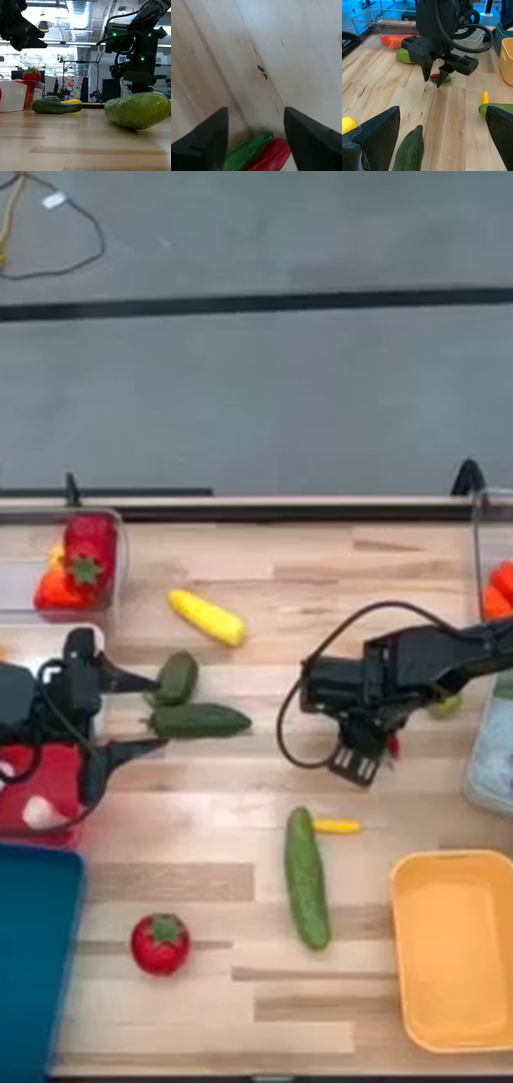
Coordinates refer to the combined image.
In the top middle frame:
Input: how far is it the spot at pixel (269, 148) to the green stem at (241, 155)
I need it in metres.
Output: 0.019 metres
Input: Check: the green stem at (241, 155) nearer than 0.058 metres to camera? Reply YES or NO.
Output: NO
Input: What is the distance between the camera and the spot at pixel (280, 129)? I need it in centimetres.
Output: 12.1 centimetres
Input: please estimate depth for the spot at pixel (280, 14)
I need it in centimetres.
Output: 10.6 centimetres
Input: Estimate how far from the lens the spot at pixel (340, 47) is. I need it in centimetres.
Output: 11.5 centimetres
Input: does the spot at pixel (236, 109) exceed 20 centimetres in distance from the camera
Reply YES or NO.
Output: NO
